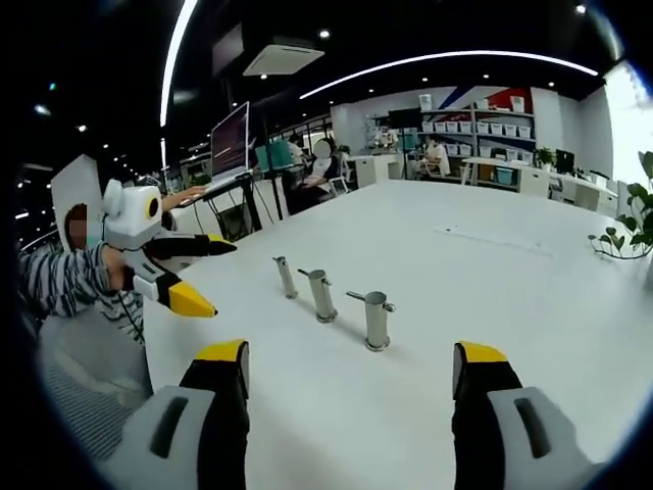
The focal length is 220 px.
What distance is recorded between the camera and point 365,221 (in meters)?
0.557

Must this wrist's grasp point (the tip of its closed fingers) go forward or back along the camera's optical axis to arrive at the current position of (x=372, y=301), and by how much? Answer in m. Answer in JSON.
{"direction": "forward", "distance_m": 0.061}

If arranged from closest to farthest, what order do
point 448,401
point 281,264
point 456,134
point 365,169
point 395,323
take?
point 448,401, point 395,323, point 281,264, point 365,169, point 456,134

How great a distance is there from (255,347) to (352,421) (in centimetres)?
14.1

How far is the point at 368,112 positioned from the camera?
509.7 centimetres

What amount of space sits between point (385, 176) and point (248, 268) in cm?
344.3

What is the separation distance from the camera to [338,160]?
2.623 m

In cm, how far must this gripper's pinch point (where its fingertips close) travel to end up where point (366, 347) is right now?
9.5

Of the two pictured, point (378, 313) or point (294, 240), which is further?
point (294, 240)

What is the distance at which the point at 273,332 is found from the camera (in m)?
0.243

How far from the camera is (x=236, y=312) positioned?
284 mm

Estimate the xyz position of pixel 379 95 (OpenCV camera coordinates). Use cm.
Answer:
(106.0, -418.3, 470.7)

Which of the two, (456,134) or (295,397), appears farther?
(456,134)

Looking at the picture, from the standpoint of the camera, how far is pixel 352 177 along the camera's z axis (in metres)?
3.649

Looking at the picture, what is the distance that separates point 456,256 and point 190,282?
52.9cm

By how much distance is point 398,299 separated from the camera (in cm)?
26.9

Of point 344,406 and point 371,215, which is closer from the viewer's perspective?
point 344,406

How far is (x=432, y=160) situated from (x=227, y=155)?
3846 millimetres

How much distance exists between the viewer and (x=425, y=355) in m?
0.185

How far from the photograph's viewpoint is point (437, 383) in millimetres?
154

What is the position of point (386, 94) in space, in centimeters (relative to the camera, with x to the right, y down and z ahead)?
(123.2, -414.2, 458.5)

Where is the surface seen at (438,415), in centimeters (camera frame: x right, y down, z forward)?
(8.0, 13.5, 12.4)

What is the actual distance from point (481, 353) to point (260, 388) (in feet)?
0.633

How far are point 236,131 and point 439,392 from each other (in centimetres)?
83.4

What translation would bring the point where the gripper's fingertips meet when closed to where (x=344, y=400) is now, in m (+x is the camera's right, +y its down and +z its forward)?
(0.000, 0.070, 0.031)

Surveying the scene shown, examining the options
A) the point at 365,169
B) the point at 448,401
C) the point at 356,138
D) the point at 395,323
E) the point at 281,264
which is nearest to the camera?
the point at 448,401

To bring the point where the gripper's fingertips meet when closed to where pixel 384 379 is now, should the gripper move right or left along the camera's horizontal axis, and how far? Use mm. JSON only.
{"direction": "right", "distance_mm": 37}
